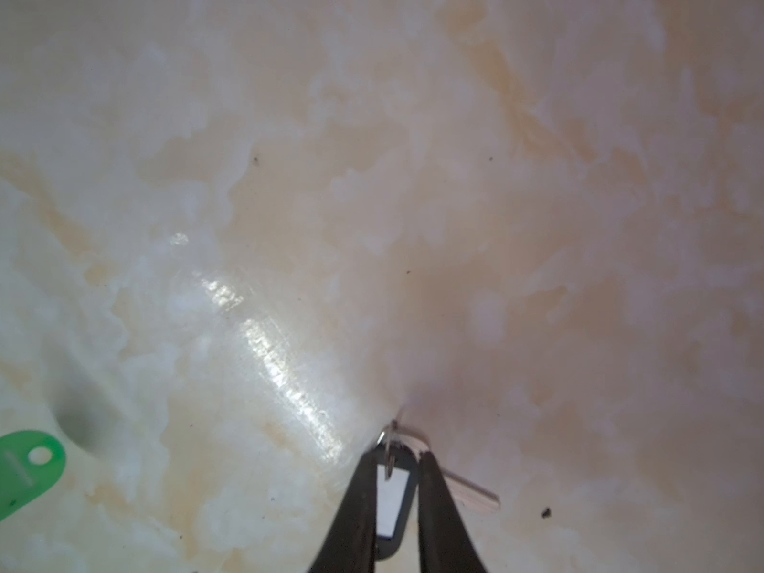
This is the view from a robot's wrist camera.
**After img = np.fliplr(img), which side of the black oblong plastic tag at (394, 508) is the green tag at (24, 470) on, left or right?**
Right

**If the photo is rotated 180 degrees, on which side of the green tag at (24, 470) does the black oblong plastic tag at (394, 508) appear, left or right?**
Left

